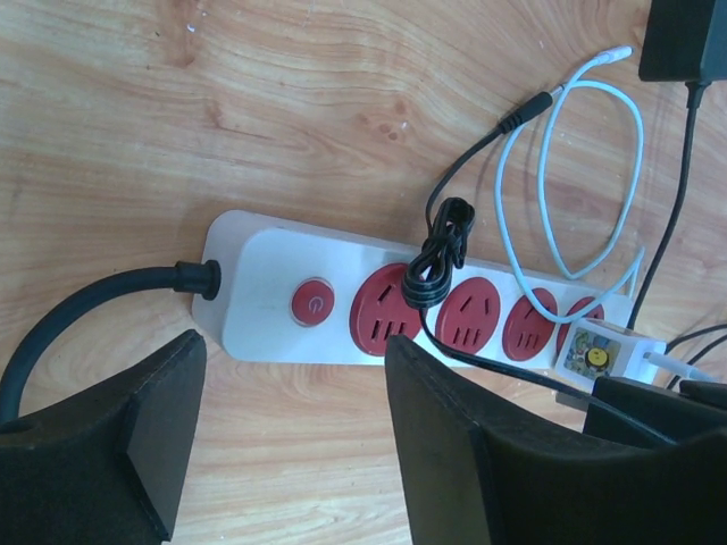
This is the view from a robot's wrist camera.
If the black adapter plug were moved slightly rightward in the frame, would it get farther from the round red switch in the image? Yes
If a cover slid in from the right edge of the image, would the round red switch be hidden before or after the black adapter plug? After
Assuming identical actual sizes, which would cover more pixels: the black adapter plug or the white power strip? The white power strip
For an observer way out past the white power strip and the black adapter plug, facing the camera, which would be the foreground object, the black adapter plug or the white power strip? The black adapter plug
